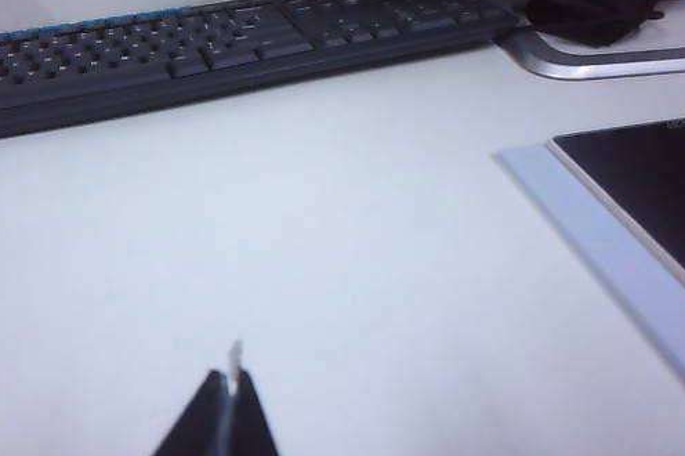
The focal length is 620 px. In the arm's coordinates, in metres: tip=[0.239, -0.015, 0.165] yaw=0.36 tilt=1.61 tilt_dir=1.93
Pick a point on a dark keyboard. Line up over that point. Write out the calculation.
Dark keyboard: at (171, 58)
Where the gripper would land: below the picture
Offset right in the picture ≈ -0.070 m
Offset up in the picture ≈ 0.304 m
Picture right, in the arm's axes = (cos(yaw), sin(yaw)) = (cos(0.36), sin(0.36)) = (0.936, 0.352)
Picture up, in the arm's axes = (-sin(yaw), cos(yaw)) = (-0.352, 0.936)
Move = offset right · picture right + offset up · picture up = -0.070 · (0.936, 0.352) + 0.304 · (-0.352, 0.936) = (-0.173, 0.260) m
Target = tip + move = (0.239, -0.015) + (-0.173, 0.260) = (0.066, 0.245) m
Distance to move = √((-0.173)² + 0.260²) = 0.312 m
Lined up before the move (within 0.02 m)? 0.312 ≥ 0.02, so no
